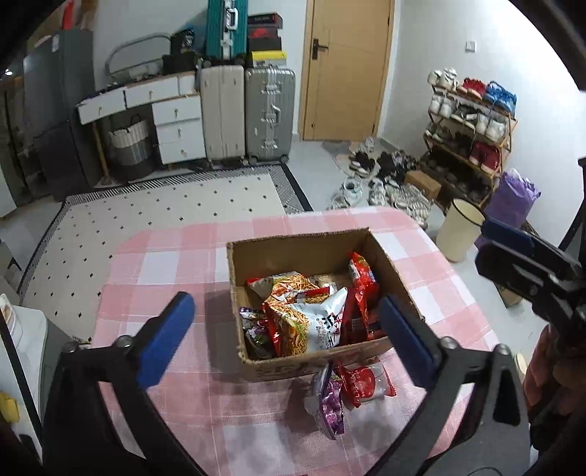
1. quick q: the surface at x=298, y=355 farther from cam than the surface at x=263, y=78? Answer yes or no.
No
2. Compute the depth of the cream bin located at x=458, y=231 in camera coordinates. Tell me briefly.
Maybe 1.15 metres.
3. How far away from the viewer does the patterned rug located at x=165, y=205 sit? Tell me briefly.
Its depth is about 1.56 metres.
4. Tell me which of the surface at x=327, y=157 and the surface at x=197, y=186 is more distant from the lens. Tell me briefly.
That's the surface at x=327, y=157.
